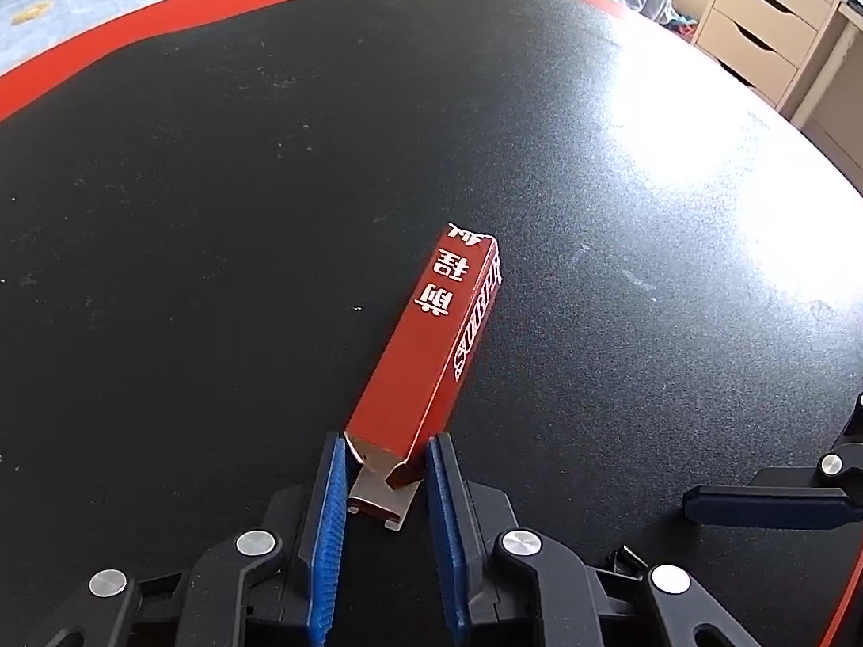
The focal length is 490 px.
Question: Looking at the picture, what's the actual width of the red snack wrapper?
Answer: It measures about 2.3 cm.

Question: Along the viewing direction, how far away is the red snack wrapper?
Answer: I'd estimate 12.1 cm.

